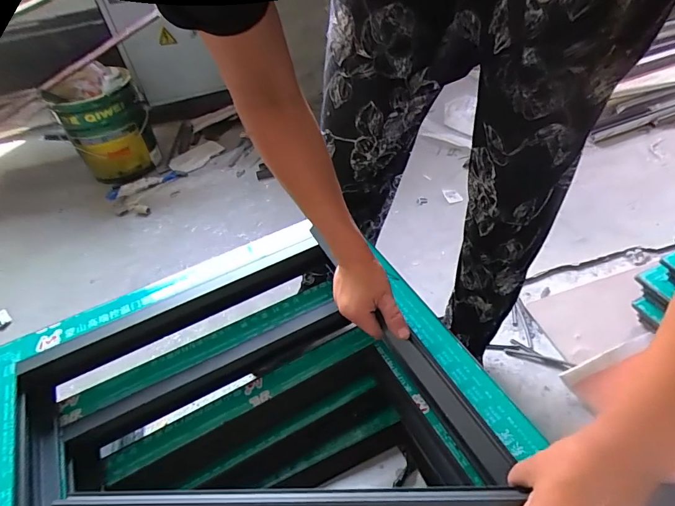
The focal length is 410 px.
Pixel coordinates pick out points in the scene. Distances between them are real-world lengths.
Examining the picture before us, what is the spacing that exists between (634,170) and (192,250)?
1.475 meters

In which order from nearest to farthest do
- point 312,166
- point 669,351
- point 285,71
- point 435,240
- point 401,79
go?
point 669,351 → point 285,71 → point 312,166 → point 401,79 → point 435,240

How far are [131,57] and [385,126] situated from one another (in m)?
1.415

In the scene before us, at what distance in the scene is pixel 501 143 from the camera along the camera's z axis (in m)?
0.556

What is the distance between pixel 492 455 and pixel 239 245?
1.005 meters

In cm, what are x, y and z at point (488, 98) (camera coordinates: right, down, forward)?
(21.0, -21.6, 57.4)

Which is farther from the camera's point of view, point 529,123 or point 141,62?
point 141,62

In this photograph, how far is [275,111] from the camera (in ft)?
1.484

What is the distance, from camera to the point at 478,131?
0.611 meters

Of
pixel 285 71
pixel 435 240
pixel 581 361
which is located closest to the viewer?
pixel 285 71

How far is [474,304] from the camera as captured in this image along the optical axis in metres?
0.762

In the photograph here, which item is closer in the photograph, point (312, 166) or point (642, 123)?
point (312, 166)

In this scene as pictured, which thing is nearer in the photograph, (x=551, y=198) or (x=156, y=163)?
(x=551, y=198)

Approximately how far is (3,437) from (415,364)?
49.2 centimetres

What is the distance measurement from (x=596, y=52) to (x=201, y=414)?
0.705 m

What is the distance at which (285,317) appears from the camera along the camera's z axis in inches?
26.27

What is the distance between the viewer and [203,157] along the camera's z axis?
1.640 metres

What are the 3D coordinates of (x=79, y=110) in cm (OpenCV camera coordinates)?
(-85.3, -47.2, 136.0)

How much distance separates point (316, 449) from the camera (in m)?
0.700

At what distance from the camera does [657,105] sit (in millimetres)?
1627

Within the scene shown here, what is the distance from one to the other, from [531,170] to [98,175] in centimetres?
142.2

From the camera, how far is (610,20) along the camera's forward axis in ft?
1.415

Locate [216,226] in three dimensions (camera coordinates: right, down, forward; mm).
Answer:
(-394, -86, 1339)
